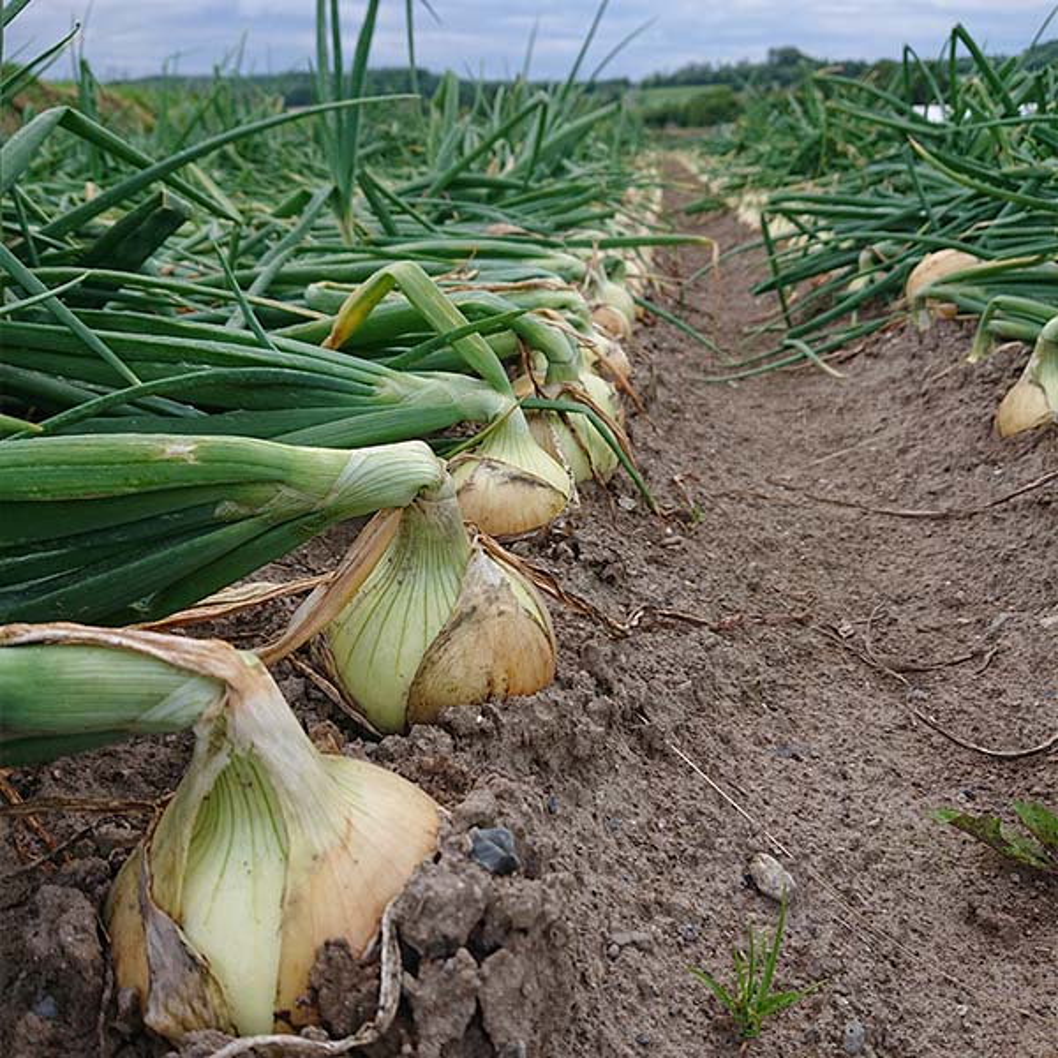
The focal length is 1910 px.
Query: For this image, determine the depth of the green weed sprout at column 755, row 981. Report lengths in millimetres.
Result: That's 648 mm.
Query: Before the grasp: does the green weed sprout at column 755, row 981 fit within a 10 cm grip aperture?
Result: yep
